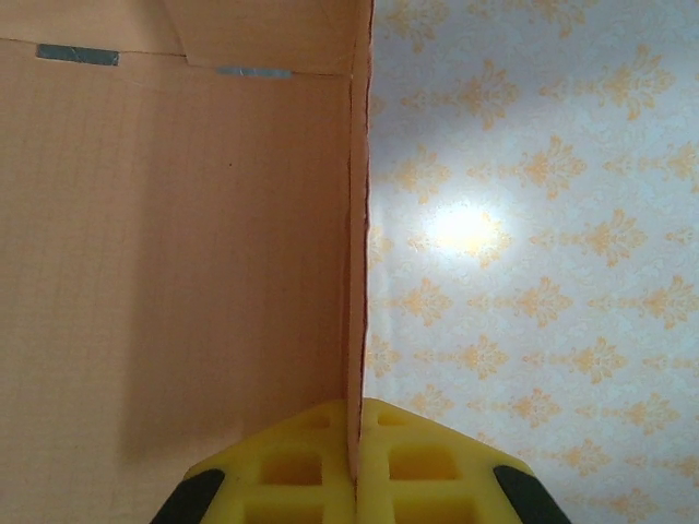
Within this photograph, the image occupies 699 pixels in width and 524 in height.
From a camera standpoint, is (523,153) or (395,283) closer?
(523,153)

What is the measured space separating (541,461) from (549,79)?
1.476 feet

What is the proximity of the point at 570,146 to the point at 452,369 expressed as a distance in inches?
10.83

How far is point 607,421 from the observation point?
0.497m

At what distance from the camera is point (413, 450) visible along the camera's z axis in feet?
0.241

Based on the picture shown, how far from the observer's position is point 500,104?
39.0cm

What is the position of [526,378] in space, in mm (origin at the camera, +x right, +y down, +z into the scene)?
(201, 139, 494)

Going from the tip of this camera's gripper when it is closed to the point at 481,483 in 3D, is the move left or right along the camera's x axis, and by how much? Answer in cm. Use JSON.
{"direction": "right", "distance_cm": 1.7}

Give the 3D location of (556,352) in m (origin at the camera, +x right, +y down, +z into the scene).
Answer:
(0.226, 0.105, 0.475)

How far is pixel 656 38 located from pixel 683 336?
295 millimetres

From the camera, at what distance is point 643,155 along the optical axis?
0.385m

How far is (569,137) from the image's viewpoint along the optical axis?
1.280ft

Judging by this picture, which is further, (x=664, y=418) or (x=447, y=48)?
(x=664, y=418)

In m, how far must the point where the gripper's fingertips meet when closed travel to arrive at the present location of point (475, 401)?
0.472

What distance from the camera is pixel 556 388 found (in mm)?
492

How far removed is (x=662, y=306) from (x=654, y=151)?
16.1 centimetres

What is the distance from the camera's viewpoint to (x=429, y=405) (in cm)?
53.3

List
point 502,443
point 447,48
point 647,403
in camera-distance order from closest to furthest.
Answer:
1. point 447,48
2. point 647,403
3. point 502,443

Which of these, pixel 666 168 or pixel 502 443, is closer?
pixel 666 168

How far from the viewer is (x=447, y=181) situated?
425 millimetres

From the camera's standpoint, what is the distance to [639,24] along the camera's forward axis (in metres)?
0.349

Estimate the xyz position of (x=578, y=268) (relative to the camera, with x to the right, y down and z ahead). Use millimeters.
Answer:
(230, 10, 435)

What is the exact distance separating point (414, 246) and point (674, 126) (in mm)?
256

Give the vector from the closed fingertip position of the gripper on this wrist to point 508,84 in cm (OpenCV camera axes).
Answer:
(13.9, -19.2, 29.0)

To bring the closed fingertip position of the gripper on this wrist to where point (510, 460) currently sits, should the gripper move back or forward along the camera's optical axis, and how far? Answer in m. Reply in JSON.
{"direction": "back", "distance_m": 0.029}

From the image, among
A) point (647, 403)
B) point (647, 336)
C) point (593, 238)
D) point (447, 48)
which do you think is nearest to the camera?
point (447, 48)
